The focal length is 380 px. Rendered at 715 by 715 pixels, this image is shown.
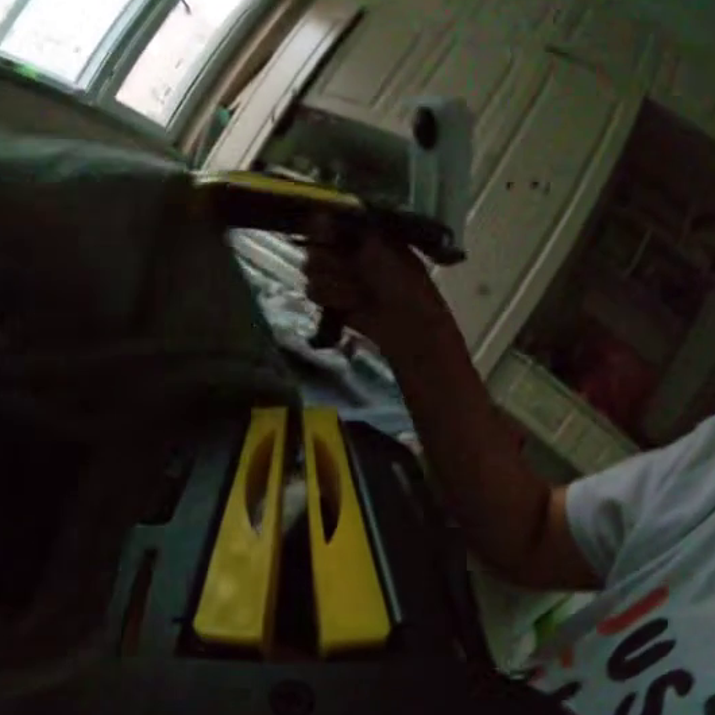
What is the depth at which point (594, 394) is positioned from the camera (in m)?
1.53

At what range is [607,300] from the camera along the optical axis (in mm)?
1911

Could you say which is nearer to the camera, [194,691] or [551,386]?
[194,691]

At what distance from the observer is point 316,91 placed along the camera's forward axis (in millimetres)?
1981

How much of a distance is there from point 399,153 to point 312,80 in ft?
2.44

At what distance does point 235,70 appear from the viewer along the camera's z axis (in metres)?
2.27

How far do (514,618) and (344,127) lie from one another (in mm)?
2788

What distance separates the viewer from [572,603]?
1.32 m

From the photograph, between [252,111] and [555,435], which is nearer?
[555,435]

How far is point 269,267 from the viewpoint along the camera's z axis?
197.7 cm

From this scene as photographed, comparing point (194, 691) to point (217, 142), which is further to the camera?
point (217, 142)

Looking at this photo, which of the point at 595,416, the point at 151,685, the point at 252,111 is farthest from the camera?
the point at 252,111

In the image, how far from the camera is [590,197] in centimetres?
143.7

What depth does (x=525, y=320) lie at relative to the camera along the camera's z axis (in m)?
1.52

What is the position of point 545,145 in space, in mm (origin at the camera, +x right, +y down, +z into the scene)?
(875, -975, 1512)

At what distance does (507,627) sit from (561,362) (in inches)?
54.53

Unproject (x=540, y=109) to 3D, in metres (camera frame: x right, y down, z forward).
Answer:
(0.894, -1.180, 1.521)

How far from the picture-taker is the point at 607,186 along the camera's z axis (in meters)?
1.47

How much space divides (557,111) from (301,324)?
1.59 metres

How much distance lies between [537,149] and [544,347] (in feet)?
3.19

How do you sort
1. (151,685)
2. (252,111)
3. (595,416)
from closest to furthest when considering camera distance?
(151,685)
(595,416)
(252,111)

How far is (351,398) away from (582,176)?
4.653 feet

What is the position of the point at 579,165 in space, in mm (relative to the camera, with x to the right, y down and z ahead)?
(999, -864, 1453)
